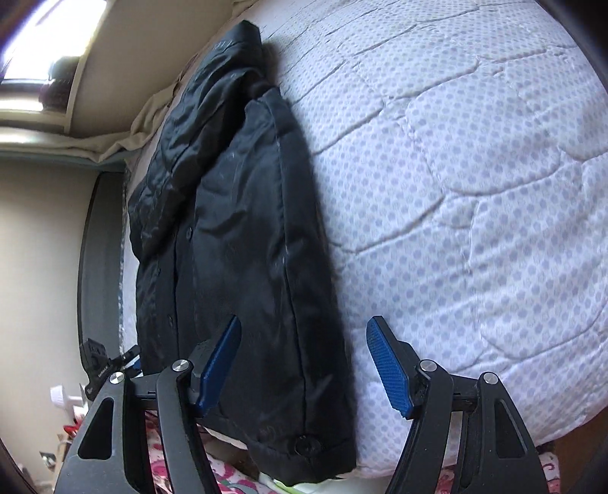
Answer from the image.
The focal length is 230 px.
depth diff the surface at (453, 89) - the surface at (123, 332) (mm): -681
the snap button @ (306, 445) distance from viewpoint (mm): 101
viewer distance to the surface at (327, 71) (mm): 155
